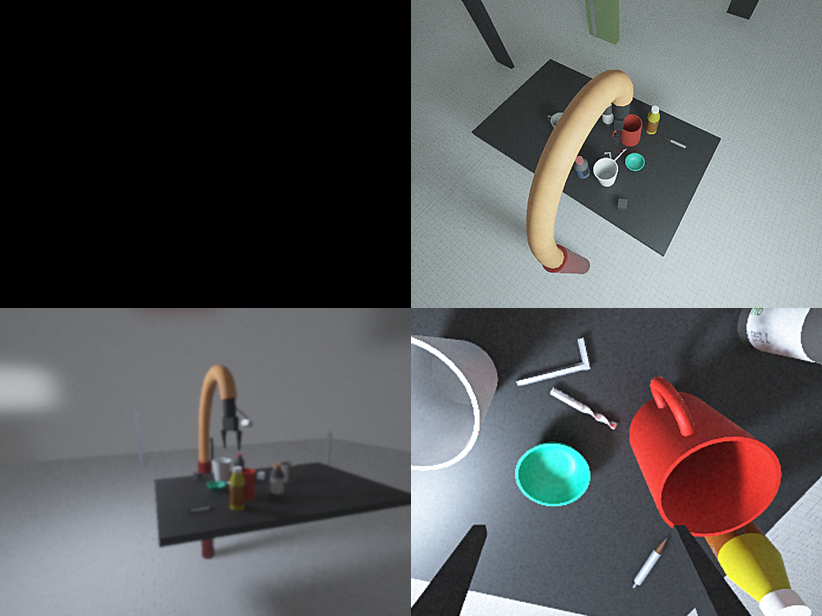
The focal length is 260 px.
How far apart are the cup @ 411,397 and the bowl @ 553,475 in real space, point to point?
0.160 m.
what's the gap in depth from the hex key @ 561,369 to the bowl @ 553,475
0.061 m.
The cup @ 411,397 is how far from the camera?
0.202 m.
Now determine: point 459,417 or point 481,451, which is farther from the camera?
Point 481,451.
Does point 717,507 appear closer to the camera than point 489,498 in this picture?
Yes.
